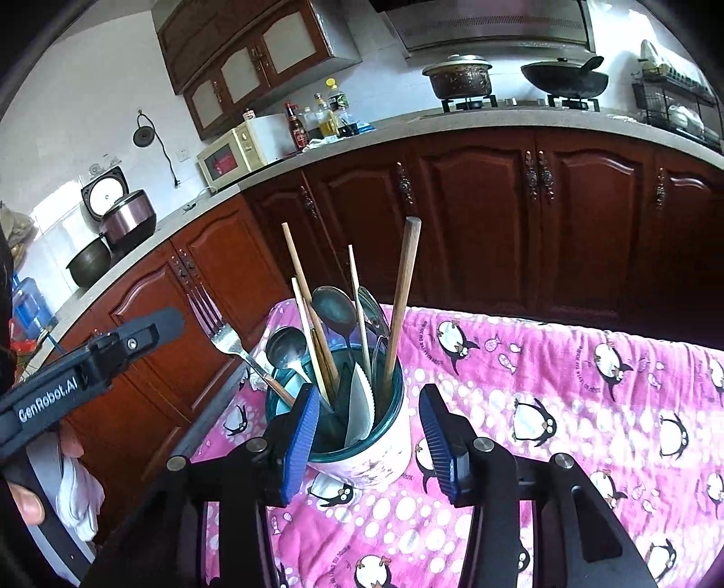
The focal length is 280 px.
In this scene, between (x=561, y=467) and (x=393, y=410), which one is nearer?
(x=561, y=467)

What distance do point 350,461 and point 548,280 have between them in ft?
3.011

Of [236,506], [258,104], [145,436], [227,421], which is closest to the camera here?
[236,506]

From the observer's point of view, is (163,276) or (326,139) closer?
(163,276)

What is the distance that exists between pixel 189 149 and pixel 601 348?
2035 millimetres

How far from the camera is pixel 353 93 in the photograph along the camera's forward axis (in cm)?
108.0

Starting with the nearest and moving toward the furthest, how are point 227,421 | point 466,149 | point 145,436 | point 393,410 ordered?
point 393,410, point 227,421, point 466,149, point 145,436

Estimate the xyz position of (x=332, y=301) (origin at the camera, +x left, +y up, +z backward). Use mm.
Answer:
(27, 16, -231)

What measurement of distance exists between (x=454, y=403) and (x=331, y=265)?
1007 mm

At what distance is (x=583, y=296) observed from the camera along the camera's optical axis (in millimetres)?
754

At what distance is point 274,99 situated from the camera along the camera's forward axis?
1158mm

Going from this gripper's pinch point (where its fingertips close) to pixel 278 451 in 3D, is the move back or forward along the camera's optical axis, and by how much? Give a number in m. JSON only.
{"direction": "back", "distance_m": 0.054}

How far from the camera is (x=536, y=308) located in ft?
2.921

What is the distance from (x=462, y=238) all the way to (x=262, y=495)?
3.049 feet

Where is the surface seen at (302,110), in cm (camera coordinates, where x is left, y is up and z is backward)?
(29.6, 101.2, -103.1)

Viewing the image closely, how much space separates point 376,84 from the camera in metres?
1.006

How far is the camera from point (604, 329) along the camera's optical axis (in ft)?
2.545

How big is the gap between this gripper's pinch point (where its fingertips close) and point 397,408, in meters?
0.073

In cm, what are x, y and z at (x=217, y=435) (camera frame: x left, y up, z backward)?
(22.3, -17.3, -35.5)

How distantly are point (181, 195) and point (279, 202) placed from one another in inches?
31.84

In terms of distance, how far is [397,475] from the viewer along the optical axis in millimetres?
251

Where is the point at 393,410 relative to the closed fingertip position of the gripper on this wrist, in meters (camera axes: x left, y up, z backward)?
(-0.019, -0.028, -0.063)

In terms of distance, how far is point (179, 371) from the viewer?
37.88 inches

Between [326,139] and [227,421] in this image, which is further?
[326,139]

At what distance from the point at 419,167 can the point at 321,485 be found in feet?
2.762

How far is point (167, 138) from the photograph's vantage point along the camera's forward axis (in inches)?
42.99

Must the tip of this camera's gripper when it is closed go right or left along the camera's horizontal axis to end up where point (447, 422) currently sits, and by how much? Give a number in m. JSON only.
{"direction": "right", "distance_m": 0.029}
